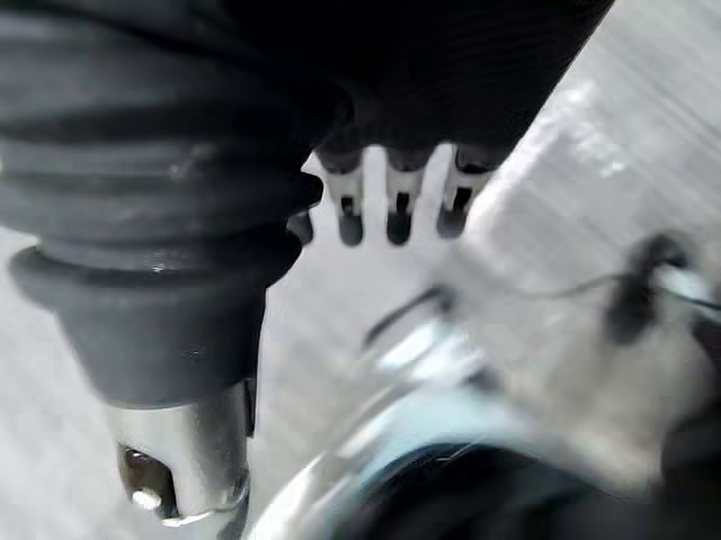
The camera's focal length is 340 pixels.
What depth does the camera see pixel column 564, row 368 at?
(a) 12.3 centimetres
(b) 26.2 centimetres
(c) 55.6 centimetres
c
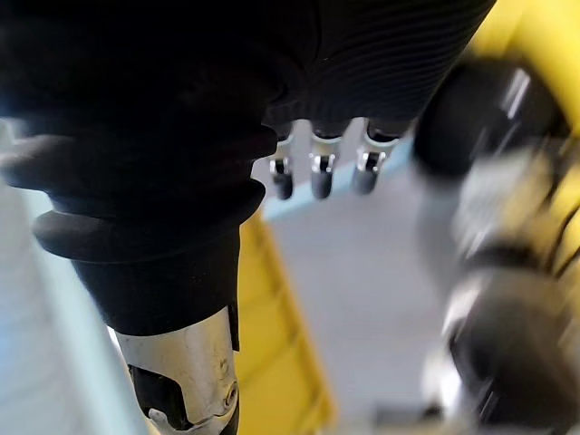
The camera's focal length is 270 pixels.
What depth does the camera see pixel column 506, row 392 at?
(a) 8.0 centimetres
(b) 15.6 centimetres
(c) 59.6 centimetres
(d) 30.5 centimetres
b
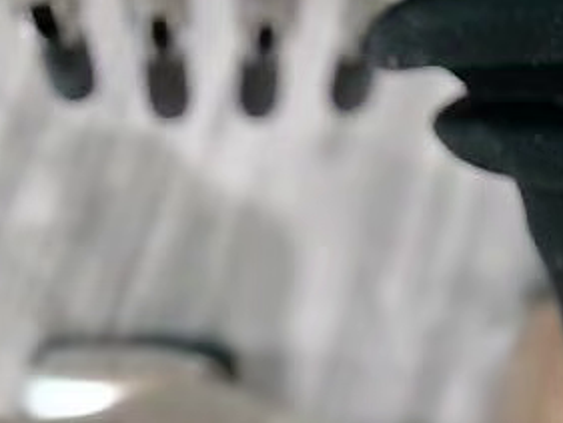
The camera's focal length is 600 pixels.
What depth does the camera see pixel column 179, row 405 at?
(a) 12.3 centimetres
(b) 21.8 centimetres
b
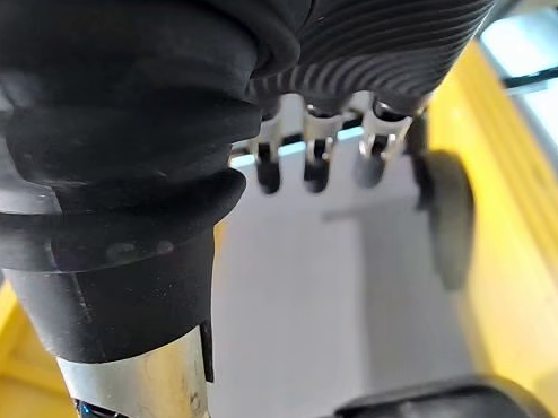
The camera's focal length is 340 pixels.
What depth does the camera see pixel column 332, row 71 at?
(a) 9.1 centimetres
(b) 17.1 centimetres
a
